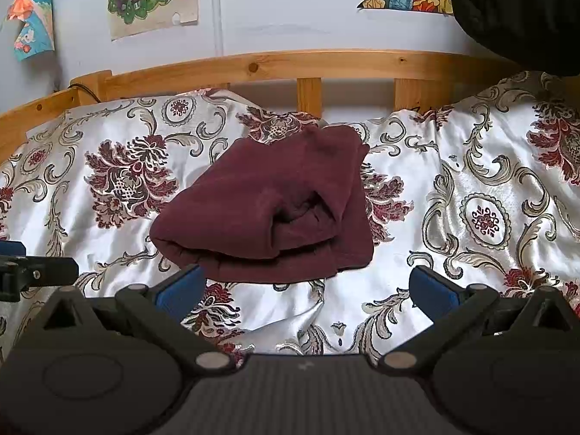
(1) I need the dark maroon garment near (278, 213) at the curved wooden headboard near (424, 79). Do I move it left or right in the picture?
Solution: Right.
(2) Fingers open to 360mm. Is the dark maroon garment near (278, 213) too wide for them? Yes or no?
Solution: No.
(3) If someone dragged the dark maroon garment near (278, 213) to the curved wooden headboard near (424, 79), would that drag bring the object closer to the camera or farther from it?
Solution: Farther.
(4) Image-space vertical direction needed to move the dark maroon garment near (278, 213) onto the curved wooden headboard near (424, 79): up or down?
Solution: Up.
